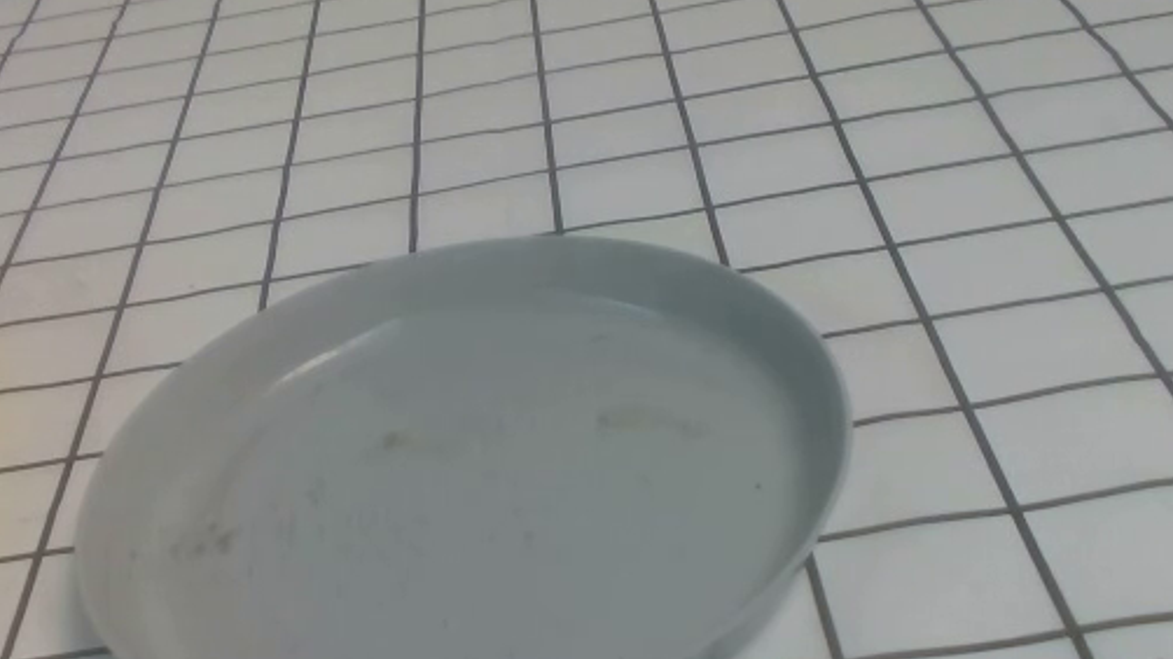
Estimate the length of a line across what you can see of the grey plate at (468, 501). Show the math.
True span ≈ 18.6 cm
Opposite edges: (80, 586), (846, 426)
Span in the image = √((846 − 80)² + (586 − 426)²) = 783 px
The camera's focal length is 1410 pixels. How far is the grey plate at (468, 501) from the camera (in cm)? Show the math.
Distance = focal length × true span ÷ span in the image = 1410 × 18.6 ÷ 783 = 33.5 cm
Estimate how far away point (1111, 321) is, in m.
0.378
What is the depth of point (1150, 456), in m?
0.336
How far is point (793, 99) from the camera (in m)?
0.503
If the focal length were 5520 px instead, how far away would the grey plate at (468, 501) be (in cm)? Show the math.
Distance = focal length × true span ÷ span in the image = 5520 × 18.6 ÷ 783 = 131.1 cm
